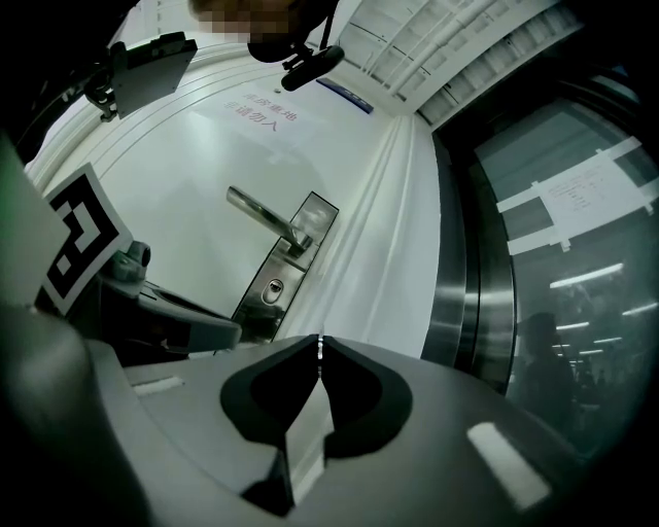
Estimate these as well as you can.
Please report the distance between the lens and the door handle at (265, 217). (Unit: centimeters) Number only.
18.1
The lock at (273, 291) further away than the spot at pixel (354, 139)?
no
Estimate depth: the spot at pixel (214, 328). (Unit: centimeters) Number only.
9.9
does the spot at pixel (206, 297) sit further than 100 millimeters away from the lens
yes
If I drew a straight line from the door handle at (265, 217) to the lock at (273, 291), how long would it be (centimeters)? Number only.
10.8
